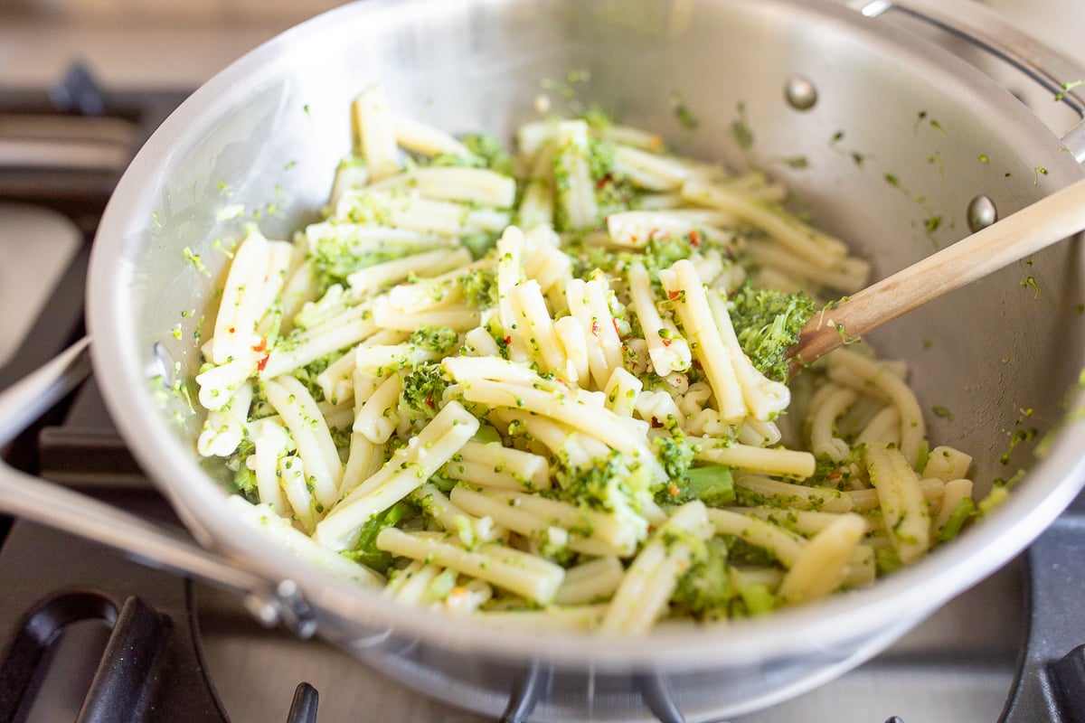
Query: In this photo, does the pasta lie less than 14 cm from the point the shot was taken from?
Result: no
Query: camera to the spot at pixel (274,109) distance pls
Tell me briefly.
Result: Roughly 34.5 cm.
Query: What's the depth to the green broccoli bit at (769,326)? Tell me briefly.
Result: Depth: 32.7 cm.
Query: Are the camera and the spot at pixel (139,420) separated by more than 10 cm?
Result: yes
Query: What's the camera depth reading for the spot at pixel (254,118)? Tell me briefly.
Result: Roughly 33.8 cm from the viewpoint.
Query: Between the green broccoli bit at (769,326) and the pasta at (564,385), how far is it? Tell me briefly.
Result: 6.3 cm
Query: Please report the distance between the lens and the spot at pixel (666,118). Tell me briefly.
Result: Looks like 40.7 cm.
